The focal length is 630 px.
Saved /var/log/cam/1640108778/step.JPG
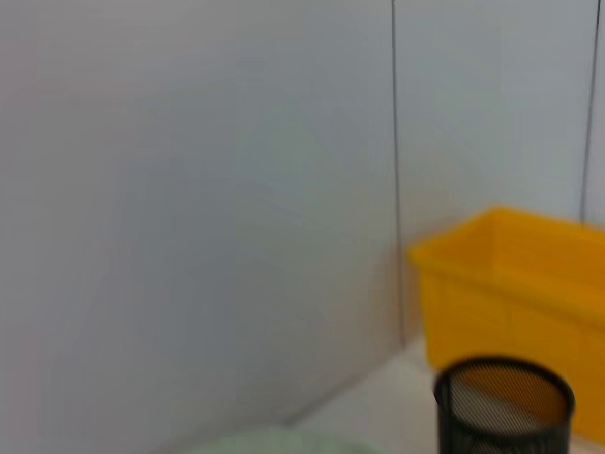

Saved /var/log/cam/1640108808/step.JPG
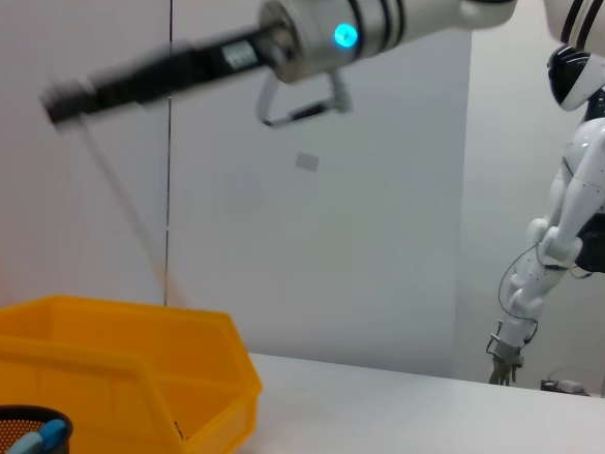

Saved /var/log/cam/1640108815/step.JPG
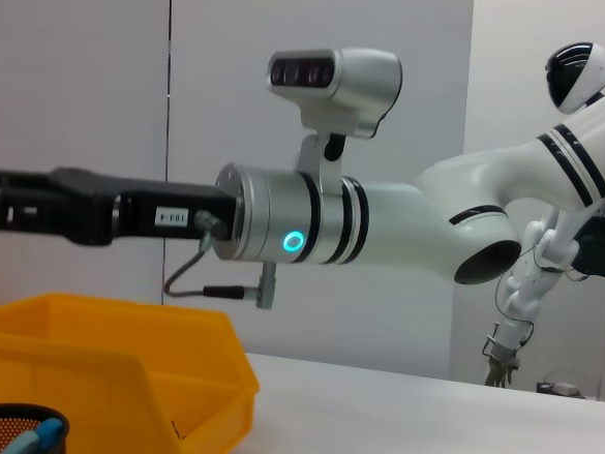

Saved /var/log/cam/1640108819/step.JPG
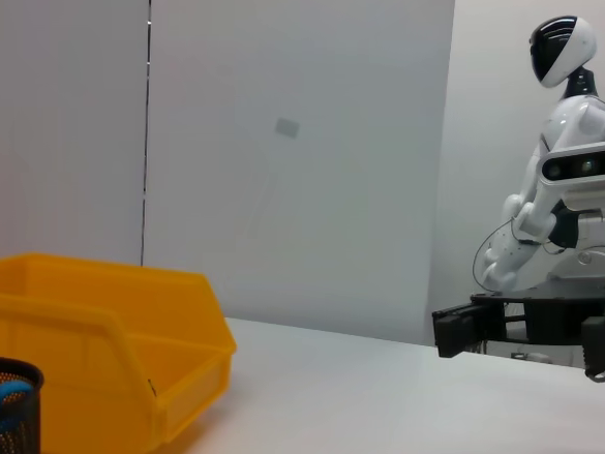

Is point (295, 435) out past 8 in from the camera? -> yes
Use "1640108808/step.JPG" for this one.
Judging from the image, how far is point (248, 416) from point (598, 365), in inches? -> approx. 84 in
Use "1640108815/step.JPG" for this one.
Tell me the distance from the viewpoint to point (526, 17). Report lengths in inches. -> approx. 93 in
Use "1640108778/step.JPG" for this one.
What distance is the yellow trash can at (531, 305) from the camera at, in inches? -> approx. 19 in
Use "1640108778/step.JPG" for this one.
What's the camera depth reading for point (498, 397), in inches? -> approx. 17 in
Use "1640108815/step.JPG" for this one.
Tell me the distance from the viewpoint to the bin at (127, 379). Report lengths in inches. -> approx. 17 in
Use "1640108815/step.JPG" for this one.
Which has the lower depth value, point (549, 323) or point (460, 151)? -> point (460, 151)
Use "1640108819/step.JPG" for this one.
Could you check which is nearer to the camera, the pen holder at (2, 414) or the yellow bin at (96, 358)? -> the pen holder
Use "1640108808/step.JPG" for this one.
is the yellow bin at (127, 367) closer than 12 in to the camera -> no
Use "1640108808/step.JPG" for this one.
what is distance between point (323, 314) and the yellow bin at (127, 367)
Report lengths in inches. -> approx. 18 in
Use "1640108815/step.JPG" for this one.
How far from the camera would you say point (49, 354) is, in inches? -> approx. 17 in
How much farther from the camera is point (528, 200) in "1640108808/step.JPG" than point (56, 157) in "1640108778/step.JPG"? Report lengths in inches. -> 78 in
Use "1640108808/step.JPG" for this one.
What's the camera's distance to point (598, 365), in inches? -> approx. 91 in
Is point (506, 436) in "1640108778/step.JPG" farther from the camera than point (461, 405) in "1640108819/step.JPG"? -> no
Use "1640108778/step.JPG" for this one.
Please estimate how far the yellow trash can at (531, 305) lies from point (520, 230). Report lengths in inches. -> approx. 6 in
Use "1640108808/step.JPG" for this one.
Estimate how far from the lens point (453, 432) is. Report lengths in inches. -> approx. 24 in
